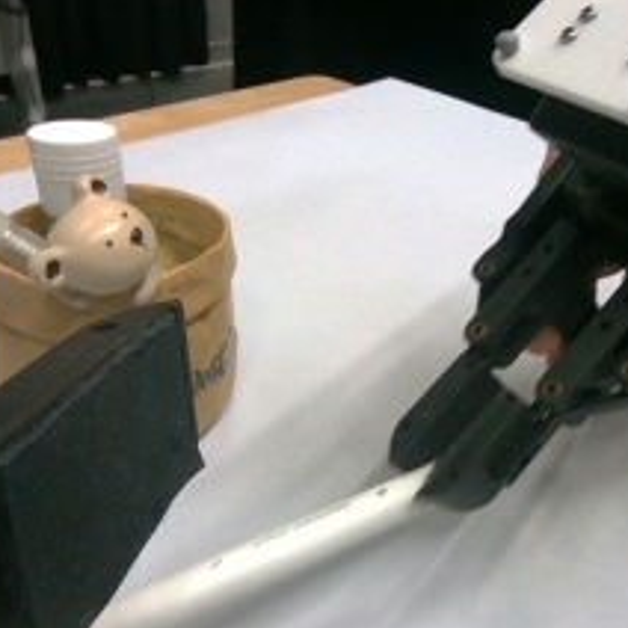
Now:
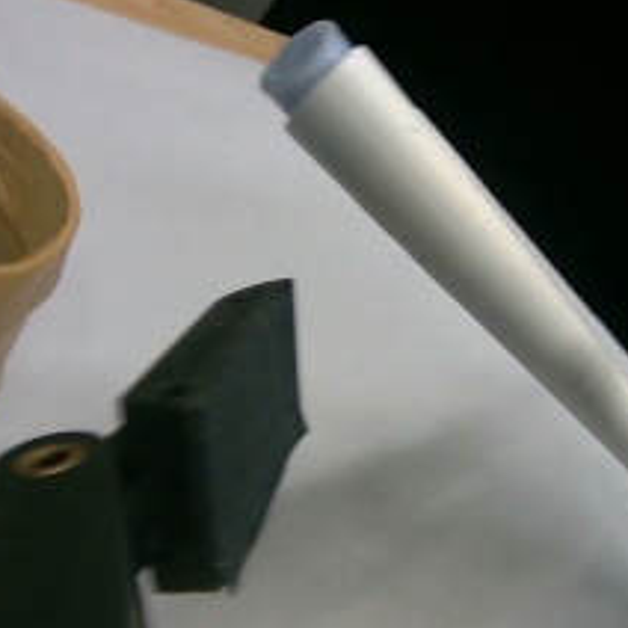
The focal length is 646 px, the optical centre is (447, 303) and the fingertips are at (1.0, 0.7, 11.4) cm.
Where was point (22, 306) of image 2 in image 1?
[227, 270]
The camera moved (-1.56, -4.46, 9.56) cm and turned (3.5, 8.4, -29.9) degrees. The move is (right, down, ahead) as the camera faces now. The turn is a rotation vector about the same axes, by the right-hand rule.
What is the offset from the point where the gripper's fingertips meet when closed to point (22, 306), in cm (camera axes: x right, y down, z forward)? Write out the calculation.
Match in image 1: (227, 270)
Lens distortion: small
Corrected for the turn = (227, 270) rotated by (-3.5, -8.4, 29.9) degrees = (160, 171)
Shift in x = 160 - 22 = 138 px
Pixels from centre = 160 - 447 = -287 px
Depth = (focal length * move right - pixels from centre * move ahead) / shift = (646 * (-1.56) - (-287) * 9.56) / 138 = (-1007.76 - (-2743.72)) / 138 = 1735.96 / 138 = 12.6 cm
Right of the camera = (x - centre x) * depth / focal length = (22 - 447) * 12.6 / 646 = -8.3 cm
Down from the camera = (y - centre y) * depth / focal length = (306 - 303) * 12.6 / 646 = 0.1 cm
Offset = (right, down, depth) - fingertips = (-8.3, 0.1, 12.6) - (1.0, 0.7, 11.4) = (-9.3, -0.6, 1.2) cm
Between the fingers? no
